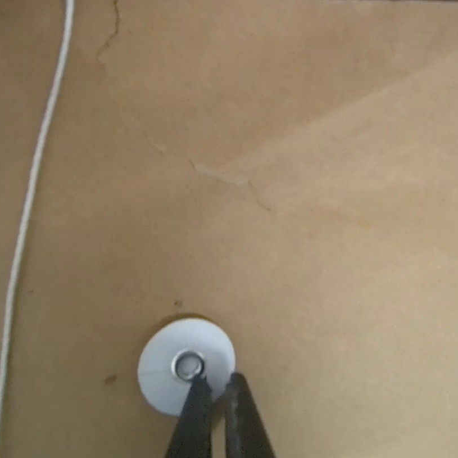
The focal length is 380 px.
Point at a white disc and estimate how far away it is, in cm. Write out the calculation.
Pixel: (166, 375)
Opposite edges: (140, 386), (230, 341)
Apparent span = √((230 − 140)² + (386 − 341)²) = 101 px
Actual span ≈ 2.5 cm
Depth = focal length × actual span / apparent span = 380 × 2.5 / 101 = 9.4 cm
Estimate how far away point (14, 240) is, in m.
0.090
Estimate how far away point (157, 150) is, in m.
0.091
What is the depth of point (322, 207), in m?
0.096
